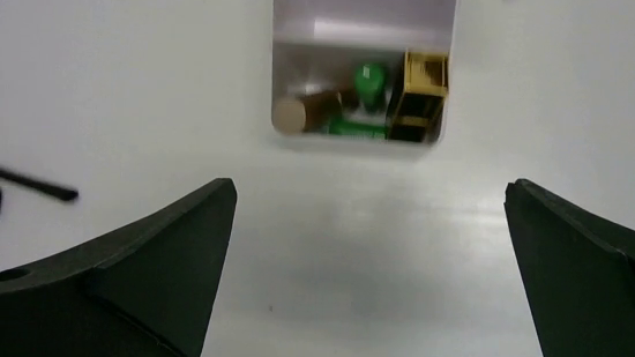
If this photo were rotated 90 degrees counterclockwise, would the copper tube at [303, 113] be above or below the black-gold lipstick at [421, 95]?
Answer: below
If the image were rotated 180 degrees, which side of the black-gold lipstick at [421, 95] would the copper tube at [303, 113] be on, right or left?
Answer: right
